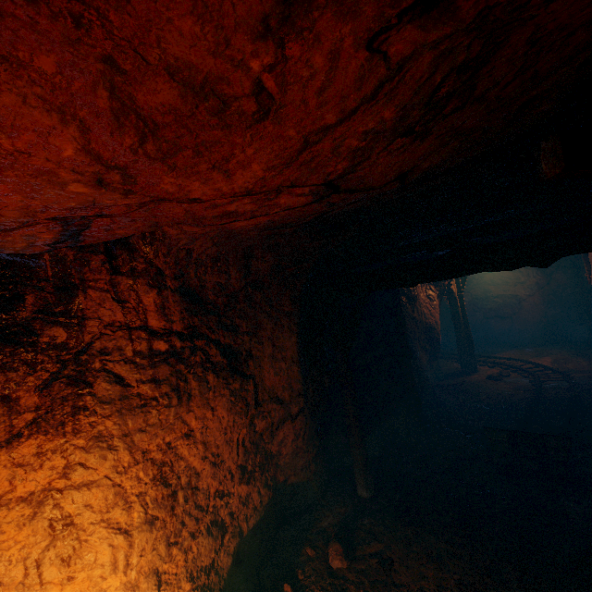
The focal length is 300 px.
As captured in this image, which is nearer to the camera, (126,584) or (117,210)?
(117,210)

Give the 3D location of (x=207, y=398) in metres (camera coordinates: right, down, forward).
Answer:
(-1.14, 1.32, 3.81)

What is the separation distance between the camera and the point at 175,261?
3.20m

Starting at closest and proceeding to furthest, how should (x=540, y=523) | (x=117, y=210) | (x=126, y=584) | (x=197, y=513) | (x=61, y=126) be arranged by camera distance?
(x=61, y=126) < (x=117, y=210) < (x=126, y=584) < (x=197, y=513) < (x=540, y=523)

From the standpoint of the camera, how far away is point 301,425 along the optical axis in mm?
5160

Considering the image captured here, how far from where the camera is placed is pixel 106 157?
136 centimetres

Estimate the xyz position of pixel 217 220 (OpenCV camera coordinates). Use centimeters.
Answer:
(-64, -62, 242)

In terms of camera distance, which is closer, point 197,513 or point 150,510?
point 150,510

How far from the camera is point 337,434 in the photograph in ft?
20.6

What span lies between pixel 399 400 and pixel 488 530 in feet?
10.1

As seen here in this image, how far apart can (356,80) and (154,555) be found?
439 cm

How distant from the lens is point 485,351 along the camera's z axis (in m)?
14.0

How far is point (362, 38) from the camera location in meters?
0.91

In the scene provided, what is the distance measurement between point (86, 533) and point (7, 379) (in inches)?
62.1

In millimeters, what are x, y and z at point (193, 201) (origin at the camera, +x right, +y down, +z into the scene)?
(-702, -651, 2033)

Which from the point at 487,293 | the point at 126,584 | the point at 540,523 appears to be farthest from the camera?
the point at 487,293

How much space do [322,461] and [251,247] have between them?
4392mm

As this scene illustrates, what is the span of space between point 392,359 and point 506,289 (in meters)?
10.5

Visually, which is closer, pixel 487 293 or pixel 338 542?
pixel 338 542

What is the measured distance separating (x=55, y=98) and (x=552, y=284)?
56.8 feet

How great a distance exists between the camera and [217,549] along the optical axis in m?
3.71

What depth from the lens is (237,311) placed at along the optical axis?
4.30 m

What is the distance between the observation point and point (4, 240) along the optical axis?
7.27ft
